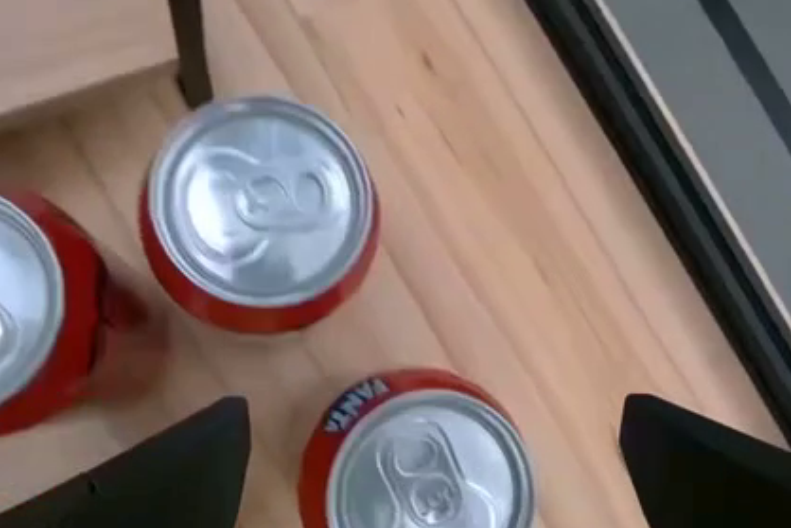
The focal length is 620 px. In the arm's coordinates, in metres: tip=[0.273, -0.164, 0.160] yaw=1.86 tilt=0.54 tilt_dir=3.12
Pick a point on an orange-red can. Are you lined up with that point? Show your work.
Orange-red can: at (419, 498)
Spot straight below the gripper: (398, 414)
Gap right in the image: about 0.006 m
Gap up in the image: about -0.019 m
Image right, in the arm's axes = (cos(yaw), sin(yaw)) = (cos(1.86), sin(1.86)) = (-0.285, 0.958)
Image up, in the arm's axes = (-sin(yaw), cos(yaw)) = (-0.958, -0.285)
Move = gap right * image right + gap up * image up = 0.006 * (-0.285, 0.958) + (-0.019) * (-0.958, -0.285) = (0.016, 0.011) m
New position = tip + move = (0.273, -0.164) + (0.016, 0.011) = (0.289, -0.153) m
Distance to move = sqrt(0.016^2 + 0.011^2) = 0.019 m
Lined up (within 0.02 m)? 0.019 < 0.02, so yes
